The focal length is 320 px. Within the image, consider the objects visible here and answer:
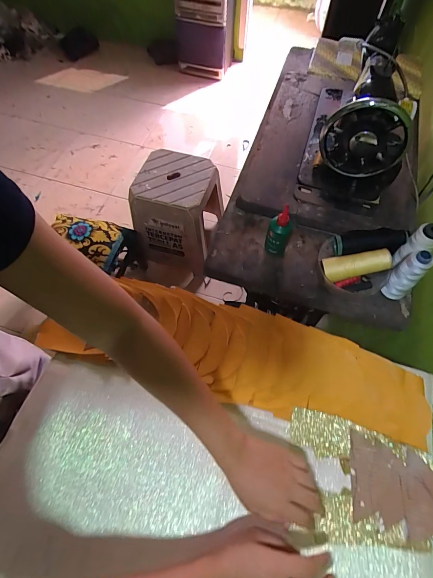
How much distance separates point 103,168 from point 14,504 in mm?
1776

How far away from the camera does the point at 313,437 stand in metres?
0.480

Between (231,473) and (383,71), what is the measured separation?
668mm

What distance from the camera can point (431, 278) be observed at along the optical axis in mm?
625

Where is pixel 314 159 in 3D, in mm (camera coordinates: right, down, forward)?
(220, -290, 719)

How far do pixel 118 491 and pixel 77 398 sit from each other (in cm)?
14.8

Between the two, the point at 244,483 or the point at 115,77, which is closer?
the point at 244,483

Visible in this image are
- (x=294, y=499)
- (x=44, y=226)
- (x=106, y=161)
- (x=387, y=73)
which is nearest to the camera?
(x=44, y=226)

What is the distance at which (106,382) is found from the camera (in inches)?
20.51

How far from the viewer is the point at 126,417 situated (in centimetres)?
49.4

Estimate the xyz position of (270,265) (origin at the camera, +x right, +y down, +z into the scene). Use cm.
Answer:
(10.7, -4.7, 63.8)

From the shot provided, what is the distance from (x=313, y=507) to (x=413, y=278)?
38.1cm

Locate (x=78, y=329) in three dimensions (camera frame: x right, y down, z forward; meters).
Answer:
(-0.141, 0.041, 0.329)

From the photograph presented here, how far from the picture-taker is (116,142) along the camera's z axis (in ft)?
6.490

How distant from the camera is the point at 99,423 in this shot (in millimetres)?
490

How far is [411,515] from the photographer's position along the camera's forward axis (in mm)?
423

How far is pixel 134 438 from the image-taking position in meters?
0.480

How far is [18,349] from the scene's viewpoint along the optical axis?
0.576 metres

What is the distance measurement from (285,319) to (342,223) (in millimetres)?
254

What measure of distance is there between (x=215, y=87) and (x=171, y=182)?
1627mm

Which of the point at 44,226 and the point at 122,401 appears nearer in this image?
the point at 44,226

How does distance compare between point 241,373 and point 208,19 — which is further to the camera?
point 208,19

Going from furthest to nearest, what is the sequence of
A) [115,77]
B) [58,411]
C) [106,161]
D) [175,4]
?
[115,77] → [175,4] → [106,161] → [58,411]
